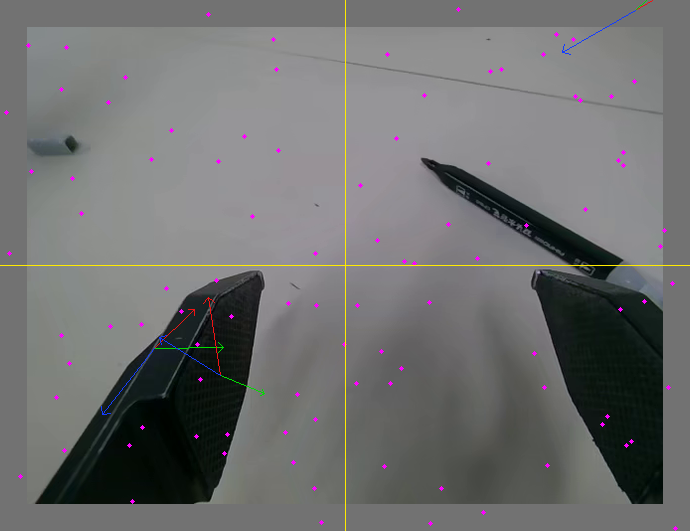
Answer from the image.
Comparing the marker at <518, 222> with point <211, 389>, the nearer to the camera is point <211, 389>.
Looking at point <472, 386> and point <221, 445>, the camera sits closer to point <221, 445>.
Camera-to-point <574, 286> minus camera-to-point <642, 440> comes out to 2.1 centimetres.
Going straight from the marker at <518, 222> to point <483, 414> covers 8.7 centimetres.
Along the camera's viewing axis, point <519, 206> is 17.1 centimetres out.
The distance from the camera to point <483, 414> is 12.7 centimetres.
